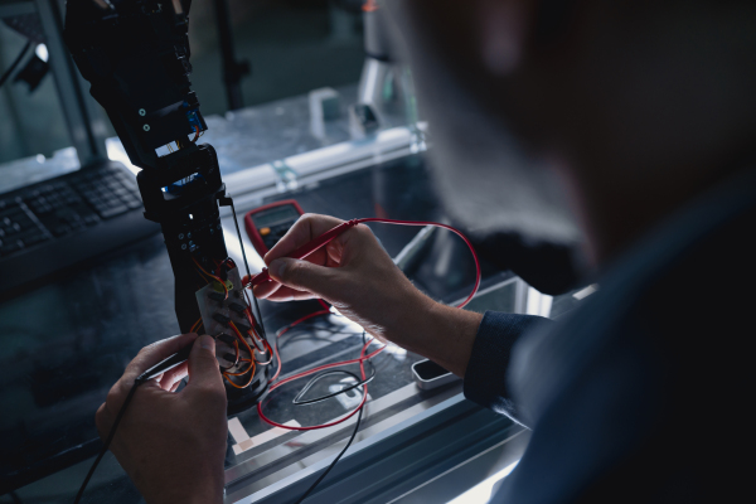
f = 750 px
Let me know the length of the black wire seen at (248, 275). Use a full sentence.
At full length, the black wire seen at (248, 275) measures close to 0.130 m.
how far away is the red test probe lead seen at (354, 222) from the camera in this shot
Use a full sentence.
The distance from the camera to the red test probe lead seen at (354, 222) is 0.681 m.
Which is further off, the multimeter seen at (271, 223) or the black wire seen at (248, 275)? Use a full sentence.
Between the multimeter seen at (271, 223) and the black wire seen at (248, 275), the greater distance from the camera belongs to the multimeter.
